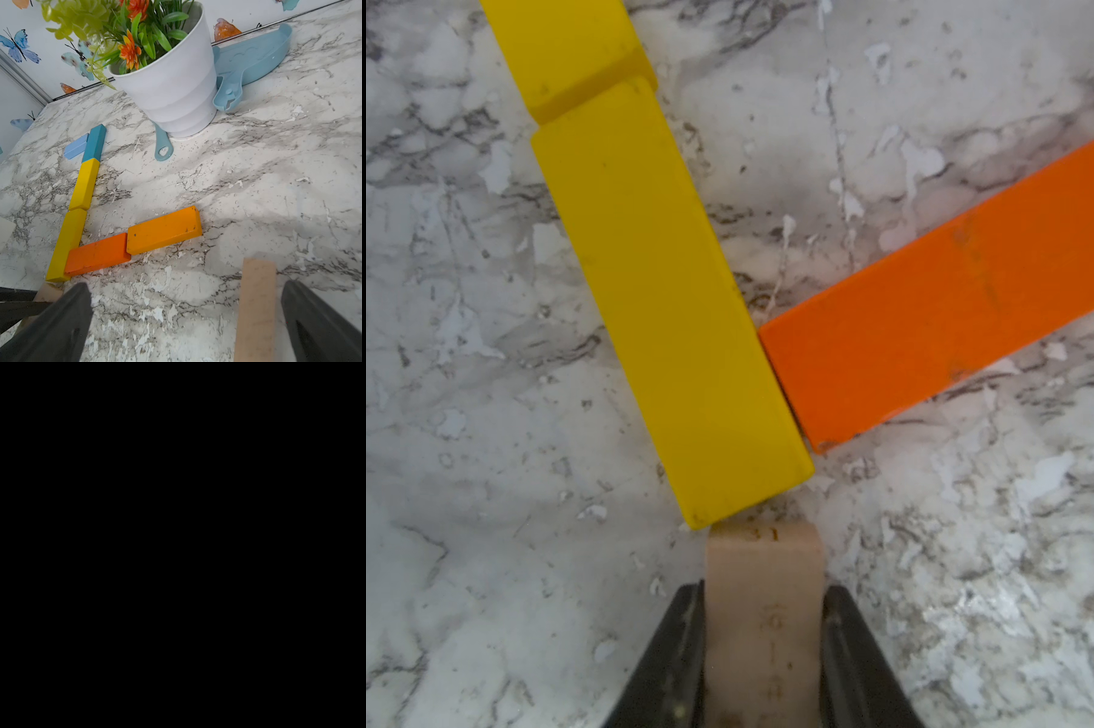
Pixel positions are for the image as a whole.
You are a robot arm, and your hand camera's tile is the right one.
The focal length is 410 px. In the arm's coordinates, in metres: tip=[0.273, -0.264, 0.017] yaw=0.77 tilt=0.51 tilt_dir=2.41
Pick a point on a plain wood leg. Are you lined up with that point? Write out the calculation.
Plain wood leg: pixel (762, 553)
Where the gripper would land: (755, 602)
Gap right in the image ≈ 0.003 m
Gap up in the image ≈ 0.014 m
Image right, in the arm's axes = (cos(yaw), sin(yaw)) = (cos(0.77), sin(0.77)) = (0.718, 0.696)
Image up, in the arm's axes = (-sin(yaw), cos(yaw)) = (-0.696, 0.718)
Move = gap right * image right + gap up * image up = 0.003 * (0.718, 0.696) + 0.014 * (-0.696, 0.718) = (-0.008, 0.012) m
New position = tip + move = (0.273, -0.264) + (-0.008, 0.012) = (0.265, -0.252) m
Length of the move = sqrt((-0.008)^2 + 0.012^2) = 0.014 m
Lined up (within 0.02 m)? 0.014 < 0.02, so yes
